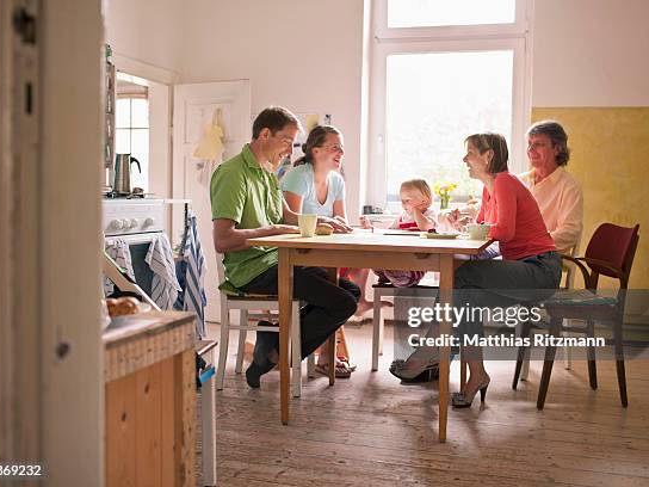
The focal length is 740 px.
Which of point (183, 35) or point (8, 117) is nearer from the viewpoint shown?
point (8, 117)

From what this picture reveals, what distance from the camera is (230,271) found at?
3387 millimetres

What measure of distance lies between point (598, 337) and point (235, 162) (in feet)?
8.90

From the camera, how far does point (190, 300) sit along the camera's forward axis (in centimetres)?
409

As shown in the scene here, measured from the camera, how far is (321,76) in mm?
5348

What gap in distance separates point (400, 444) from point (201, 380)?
0.92 meters

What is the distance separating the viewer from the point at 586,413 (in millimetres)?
3145

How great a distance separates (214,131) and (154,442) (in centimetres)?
411

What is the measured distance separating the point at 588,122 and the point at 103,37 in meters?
4.19

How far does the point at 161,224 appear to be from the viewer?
13.3 ft

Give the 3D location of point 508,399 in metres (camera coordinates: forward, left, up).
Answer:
(3.38, -0.85, -0.72)

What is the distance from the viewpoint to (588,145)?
4.76 metres

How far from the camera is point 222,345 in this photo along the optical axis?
3418 mm

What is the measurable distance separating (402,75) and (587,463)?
141 inches

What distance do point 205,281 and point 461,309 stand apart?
2753 millimetres

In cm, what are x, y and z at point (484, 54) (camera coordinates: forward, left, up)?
(528, -115, 136)

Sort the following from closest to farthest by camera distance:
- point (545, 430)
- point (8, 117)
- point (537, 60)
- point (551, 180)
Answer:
1. point (8, 117)
2. point (545, 430)
3. point (551, 180)
4. point (537, 60)

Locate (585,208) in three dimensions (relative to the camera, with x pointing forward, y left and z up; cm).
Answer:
(476, -169, 23)

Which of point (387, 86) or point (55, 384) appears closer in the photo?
point (55, 384)

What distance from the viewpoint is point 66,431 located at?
1.05 meters

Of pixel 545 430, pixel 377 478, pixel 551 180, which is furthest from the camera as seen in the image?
pixel 551 180

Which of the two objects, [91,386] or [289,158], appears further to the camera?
[289,158]

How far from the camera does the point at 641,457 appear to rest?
8.52 feet
